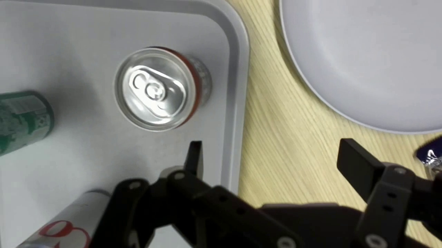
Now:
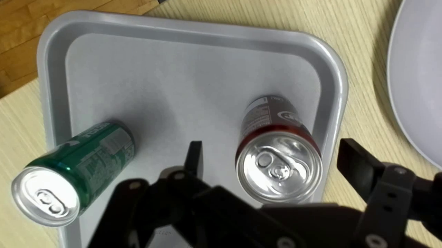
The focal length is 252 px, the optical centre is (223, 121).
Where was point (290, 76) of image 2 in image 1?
[200, 37]
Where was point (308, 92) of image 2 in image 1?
[218, 51]
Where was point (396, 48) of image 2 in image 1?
[288, 3]
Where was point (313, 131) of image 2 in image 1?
[228, 90]
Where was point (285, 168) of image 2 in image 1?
[160, 88]
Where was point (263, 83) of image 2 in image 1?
[176, 45]
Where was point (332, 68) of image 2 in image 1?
[235, 25]
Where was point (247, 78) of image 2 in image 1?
[160, 41]
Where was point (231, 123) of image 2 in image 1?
hidden
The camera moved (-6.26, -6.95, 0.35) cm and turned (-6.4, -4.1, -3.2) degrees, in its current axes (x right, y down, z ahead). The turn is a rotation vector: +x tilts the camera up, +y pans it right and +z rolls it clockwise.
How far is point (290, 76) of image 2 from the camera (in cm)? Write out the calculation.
Match in image 1: (200, 37)
Lens distortion: small
Corrected for the turn = (200, 37) rotated by (6.4, 4.1, 3.2) degrees = (223, 4)
Parallax in y = 4 − 76 = -72 px
Pixels from centre = 4 − 121 = -117 px
Depth = (focal length × move down − pixels from centre × move ahead) / parallax = (252 × (-6.95) − (-117) × 0.35) / (-72) = (-1751.4 − (-40.95)) / (-72) = -1710.45 / (-72) = 23.8 cm
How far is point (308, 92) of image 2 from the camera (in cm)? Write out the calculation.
Match in image 1: (218, 51)
Lens distortion: small
Corrected for the turn = (218, 51) rotated by (6.4, 4.1, 3.2) degrees = (241, 20)
Parallax in y = 20 − 92 = -72 px
Pixels from centre = 20 − 121 = -101 px
Depth = (focal length × move down − pixels from centre × move ahead) / parallax = (252 × (-6.95) − (-101) × 0.35) / (-72) = (-1751.4 − (-35.35)) / (-72) = -1716.05 / (-72) = 23.8 cm
